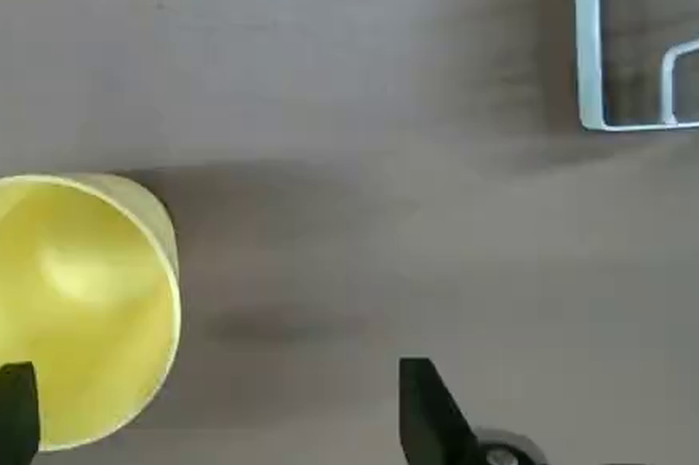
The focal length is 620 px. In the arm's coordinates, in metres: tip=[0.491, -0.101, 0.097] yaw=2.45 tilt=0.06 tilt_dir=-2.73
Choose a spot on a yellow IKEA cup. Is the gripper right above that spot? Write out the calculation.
Yellow IKEA cup: pixel (37, 306)
Where the gripper would land: (231, 269)
Error right in the image ≈ -0.070 m
Error up in the image ≈ -0.006 m
Image right, in the arm's axes = (cos(yaw), sin(yaw)) = (cos(2.45), sin(2.45)) = (-0.770, 0.638)
Image up, in the arm's axes = (-sin(yaw), cos(yaw)) = (-0.638, -0.770)
Move = error right × image right + error up × image up = -0.070 × (-0.770, 0.638) + (-0.006) × (-0.638, -0.770) = (0.058, -0.040) m
Goal = tip + move = (0.491, -0.101) + (0.058, -0.040) = (0.549, -0.141) m
Length of the move = √(0.058² + (-0.040)²) = 0.070 m
Lined up (within 0.02 m)? 0.070 ≥ 0.02, so no
